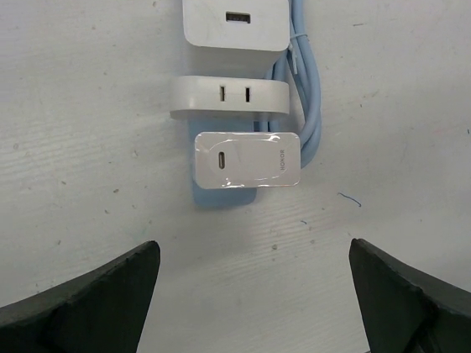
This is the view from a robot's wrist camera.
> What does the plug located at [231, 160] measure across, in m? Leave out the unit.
0.028
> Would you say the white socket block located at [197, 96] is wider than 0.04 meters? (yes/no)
No
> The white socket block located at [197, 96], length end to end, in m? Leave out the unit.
0.060
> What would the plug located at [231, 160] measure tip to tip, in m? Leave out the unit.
0.054
